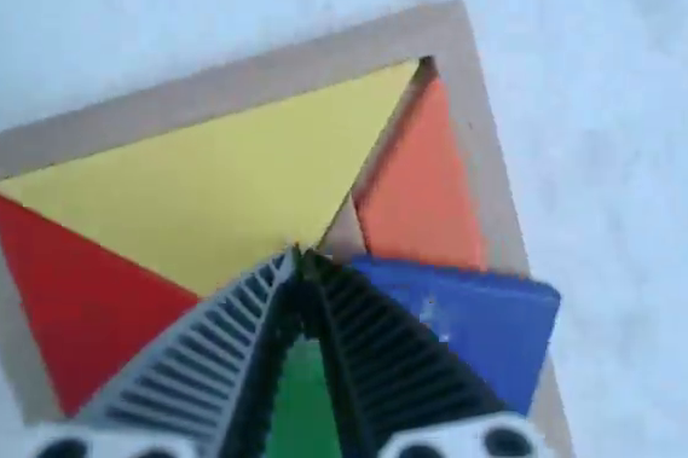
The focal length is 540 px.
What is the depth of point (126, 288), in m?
0.120
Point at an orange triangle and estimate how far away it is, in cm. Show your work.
Position in the image: (417, 209)
Endpoints: (360, 197), (465, 171)
Apparent span = sqrt((465 - 360)^2 + (197 - 171)^2) = 108 px
True span: about 2.4 cm
Depth = focal length * true span / apparent span = 540 * 2.4 / 108 = 12.0 cm
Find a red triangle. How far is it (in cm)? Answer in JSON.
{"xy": [94, 307], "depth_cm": 12.0}
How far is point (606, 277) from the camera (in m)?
0.135
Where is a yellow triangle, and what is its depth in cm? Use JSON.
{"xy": [204, 198], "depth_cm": 11.8}
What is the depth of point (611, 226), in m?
0.134
